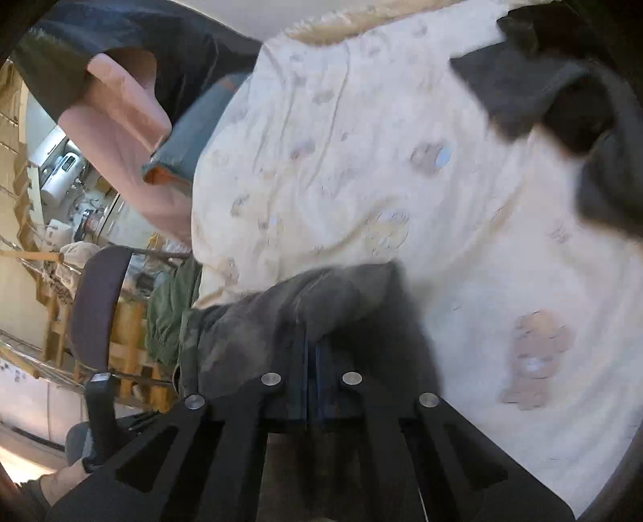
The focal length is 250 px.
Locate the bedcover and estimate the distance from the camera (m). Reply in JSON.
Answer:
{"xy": [402, 161], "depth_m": 0.260}

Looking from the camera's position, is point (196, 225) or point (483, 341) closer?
point (483, 341)

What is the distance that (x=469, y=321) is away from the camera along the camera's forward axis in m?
0.159

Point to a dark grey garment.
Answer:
[563,92]

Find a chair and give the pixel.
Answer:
[96, 304]

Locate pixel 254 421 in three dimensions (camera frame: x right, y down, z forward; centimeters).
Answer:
(-1.8, 4.6, 6.1)

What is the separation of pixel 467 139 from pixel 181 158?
52.0cm

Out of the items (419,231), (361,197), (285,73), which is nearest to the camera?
(419,231)

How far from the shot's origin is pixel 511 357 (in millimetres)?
127

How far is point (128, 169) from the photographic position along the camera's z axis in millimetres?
566

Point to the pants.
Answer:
(281, 317)

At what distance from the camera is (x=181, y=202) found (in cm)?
70.3

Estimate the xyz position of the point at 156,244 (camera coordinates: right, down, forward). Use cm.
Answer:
(-134.6, -19.7, 179.9)

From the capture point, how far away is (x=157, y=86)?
0.536 m

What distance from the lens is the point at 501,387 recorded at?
0.403ft

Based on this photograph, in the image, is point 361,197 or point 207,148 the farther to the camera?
point 207,148

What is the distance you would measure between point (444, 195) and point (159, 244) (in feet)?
7.111

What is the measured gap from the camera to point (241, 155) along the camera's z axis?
0.460 metres

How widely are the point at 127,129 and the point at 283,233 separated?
0.675m

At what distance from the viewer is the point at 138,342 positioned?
134.2 cm

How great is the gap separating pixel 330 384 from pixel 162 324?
0.552 m
